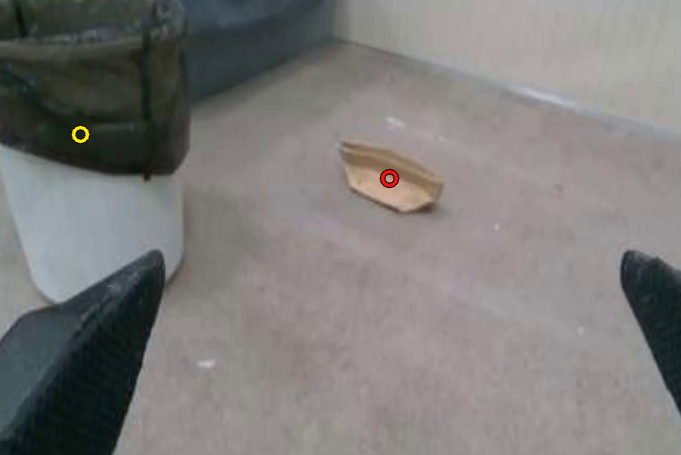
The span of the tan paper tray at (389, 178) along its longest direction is 19 cm.
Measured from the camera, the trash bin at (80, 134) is 53 cm away.
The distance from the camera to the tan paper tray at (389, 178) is 93 cm.
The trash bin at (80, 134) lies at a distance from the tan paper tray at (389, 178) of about 53 cm.
